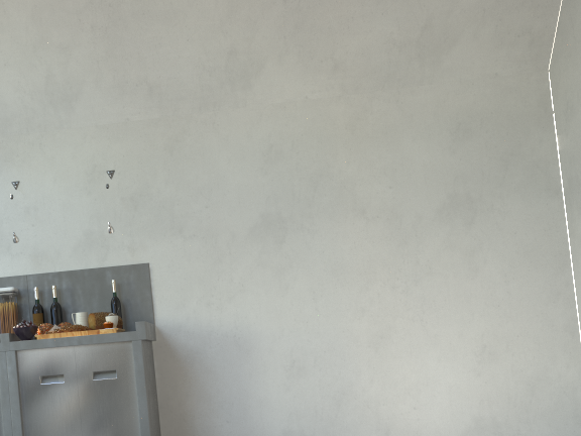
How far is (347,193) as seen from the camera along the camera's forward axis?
5462 millimetres

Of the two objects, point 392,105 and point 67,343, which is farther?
point 392,105

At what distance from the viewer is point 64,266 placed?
5.30 meters

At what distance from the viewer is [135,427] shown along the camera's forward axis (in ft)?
15.3

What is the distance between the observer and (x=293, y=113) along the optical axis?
552 centimetres

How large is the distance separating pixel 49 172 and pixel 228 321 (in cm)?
144

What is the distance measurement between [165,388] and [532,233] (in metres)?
2.30

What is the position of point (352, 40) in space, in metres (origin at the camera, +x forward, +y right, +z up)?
(5.34, 0.34, 0.99)

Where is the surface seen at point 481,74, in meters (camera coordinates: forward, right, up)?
(5.58, 1.08, 0.81)

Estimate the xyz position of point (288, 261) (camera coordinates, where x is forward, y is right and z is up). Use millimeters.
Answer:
(5381, -13, -262)

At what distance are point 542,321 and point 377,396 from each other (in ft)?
3.32

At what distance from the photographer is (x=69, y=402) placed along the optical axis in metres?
4.65

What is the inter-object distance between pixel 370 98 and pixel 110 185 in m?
1.63

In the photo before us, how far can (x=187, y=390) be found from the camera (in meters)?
5.23

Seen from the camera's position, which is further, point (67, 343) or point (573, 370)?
point (573, 370)

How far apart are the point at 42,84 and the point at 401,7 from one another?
208 cm

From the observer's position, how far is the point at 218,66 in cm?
532

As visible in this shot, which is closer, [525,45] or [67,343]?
[67,343]

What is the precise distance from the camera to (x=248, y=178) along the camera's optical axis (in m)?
5.45

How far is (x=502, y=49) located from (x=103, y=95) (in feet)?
7.54

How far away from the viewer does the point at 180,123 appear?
5476mm
